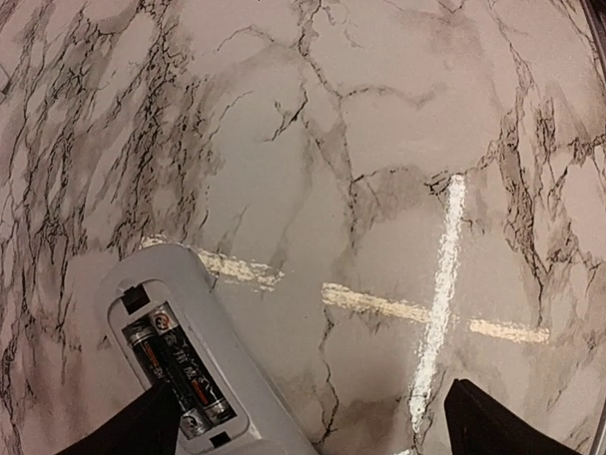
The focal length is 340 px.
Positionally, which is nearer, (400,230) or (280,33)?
(400,230)

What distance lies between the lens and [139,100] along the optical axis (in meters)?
0.144

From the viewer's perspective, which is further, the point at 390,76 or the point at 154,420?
the point at 390,76

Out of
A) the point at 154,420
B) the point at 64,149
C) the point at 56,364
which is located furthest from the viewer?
the point at 64,149

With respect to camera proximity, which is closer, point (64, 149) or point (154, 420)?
point (154, 420)

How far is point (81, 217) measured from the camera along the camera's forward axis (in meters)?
0.132

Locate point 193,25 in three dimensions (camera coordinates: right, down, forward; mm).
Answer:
(-60, -109, 154)

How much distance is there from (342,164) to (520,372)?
0.402 feet

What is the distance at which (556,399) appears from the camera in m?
0.115

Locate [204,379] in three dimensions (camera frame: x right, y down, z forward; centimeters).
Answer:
(-3.3, 5.0, 10.1)

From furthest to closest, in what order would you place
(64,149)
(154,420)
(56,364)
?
1. (64,149)
2. (56,364)
3. (154,420)

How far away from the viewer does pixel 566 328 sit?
0.402 ft

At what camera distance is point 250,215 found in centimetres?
13.2

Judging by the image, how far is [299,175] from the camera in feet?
0.446

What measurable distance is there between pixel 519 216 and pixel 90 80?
0.751ft

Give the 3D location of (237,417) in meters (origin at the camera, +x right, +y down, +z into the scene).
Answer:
(-0.022, 0.063, 0.099)

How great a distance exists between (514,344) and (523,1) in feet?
0.739

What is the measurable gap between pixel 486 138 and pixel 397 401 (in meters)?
0.125

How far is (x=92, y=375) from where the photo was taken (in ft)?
0.387

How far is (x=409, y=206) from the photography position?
134 mm

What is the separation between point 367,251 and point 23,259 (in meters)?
0.164

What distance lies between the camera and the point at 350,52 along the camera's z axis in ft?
0.490

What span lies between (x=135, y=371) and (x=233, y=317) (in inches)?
1.69
